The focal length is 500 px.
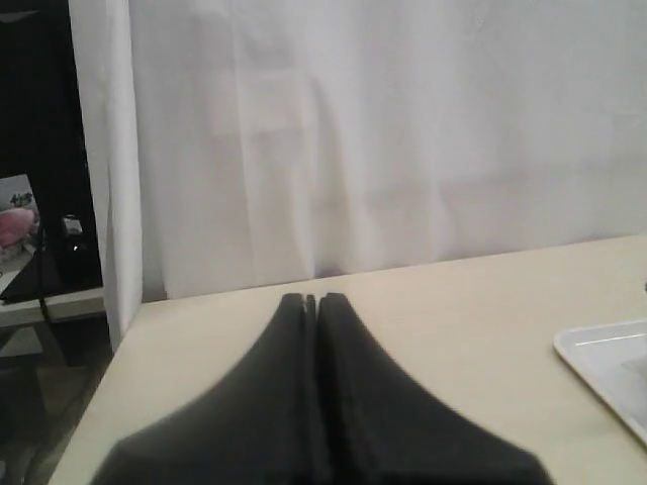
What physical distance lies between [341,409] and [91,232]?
76.7 cm

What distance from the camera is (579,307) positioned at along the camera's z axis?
0.573m

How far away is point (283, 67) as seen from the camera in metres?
0.614

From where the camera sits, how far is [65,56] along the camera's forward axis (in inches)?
26.00

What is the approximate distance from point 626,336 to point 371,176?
0.346m

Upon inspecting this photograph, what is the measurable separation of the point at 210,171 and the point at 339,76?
204 millimetres

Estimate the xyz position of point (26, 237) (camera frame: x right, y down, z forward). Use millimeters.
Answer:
(-553, 34, 943)

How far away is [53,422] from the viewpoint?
0.757 meters

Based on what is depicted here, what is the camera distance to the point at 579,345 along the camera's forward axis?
19.75 inches

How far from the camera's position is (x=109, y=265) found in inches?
25.15

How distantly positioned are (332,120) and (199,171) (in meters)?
0.183

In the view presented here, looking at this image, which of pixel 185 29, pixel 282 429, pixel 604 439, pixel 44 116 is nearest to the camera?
pixel 282 429

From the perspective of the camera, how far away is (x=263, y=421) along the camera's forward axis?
0.064m

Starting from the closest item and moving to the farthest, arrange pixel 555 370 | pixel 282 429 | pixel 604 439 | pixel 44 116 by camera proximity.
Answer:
1. pixel 282 429
2. pixel 604 439
3. pixel 555 370
4. pixel 44 116

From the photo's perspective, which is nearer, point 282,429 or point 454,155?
point 282,429

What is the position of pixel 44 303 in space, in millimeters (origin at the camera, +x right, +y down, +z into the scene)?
(-403, 122, 732)

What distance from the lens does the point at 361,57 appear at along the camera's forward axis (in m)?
0.632

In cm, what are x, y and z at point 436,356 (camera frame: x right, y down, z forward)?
(11.7, 13.9, 50.9)

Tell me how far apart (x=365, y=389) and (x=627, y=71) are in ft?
2.492

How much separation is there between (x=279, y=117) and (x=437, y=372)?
35.4 centimetres

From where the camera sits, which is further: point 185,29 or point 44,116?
point 44,116

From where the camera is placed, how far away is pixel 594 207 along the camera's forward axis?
743 millimetres

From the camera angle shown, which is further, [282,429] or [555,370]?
[555,370]
